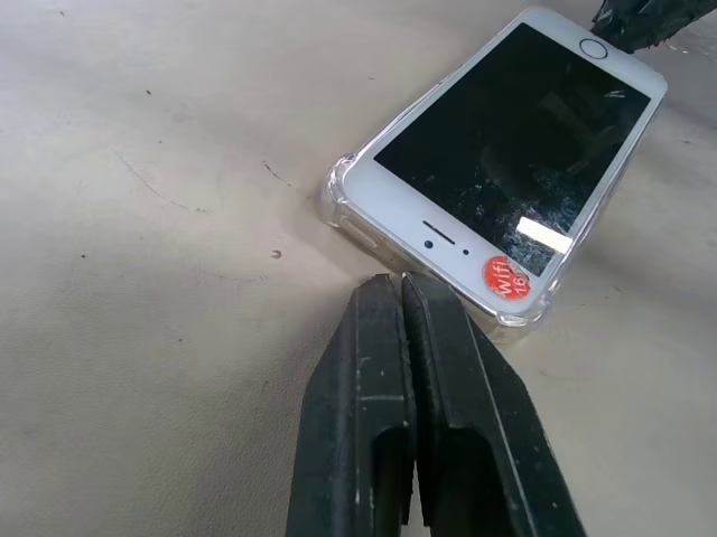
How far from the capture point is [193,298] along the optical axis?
3.77 inches

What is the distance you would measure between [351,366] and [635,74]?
5.96 inches

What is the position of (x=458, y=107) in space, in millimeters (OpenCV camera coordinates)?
(28, -46, 125)

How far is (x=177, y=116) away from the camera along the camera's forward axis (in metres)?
0.12

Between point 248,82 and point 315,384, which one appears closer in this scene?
point 315,384

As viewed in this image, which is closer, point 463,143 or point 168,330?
point 168,330

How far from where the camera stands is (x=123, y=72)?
0.12 metres

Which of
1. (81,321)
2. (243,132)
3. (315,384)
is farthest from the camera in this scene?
(243,132)

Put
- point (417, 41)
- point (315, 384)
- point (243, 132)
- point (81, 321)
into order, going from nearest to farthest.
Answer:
point (315, 384)
point (81, 321)
point (243, 132)
point (417, 41)

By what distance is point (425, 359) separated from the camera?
0.07 metres

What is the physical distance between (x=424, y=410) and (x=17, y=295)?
0.09 m

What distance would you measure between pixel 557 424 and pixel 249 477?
67 millimetres

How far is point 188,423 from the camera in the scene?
84mm

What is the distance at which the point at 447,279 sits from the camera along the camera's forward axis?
0.10 metres

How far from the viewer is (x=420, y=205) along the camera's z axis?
0.11m

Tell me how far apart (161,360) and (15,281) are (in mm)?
36

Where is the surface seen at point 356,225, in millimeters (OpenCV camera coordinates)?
(0, -11, 106)

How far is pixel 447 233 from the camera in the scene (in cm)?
10.7

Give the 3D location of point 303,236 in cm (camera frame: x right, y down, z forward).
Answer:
(-1.4, -0.8, 10.9)

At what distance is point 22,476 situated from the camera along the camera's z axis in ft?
0.25

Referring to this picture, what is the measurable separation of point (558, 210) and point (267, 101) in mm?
85

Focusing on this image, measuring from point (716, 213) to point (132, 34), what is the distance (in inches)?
7.41

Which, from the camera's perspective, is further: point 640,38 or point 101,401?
point 640,38
